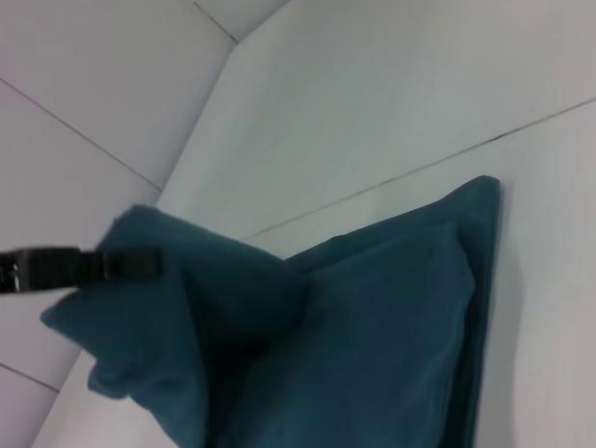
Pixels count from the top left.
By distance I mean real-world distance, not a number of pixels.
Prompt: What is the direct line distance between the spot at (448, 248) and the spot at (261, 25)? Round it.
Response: ~91 centimetres

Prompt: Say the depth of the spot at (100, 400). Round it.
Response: ~74 centimetres

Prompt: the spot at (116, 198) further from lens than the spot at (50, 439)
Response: yes

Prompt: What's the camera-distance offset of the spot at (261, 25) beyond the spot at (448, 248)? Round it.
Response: ~79 centimetres

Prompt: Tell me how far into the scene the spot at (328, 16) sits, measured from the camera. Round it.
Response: ~90 centimetres

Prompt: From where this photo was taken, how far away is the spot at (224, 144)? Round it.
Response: ~95 centimetres

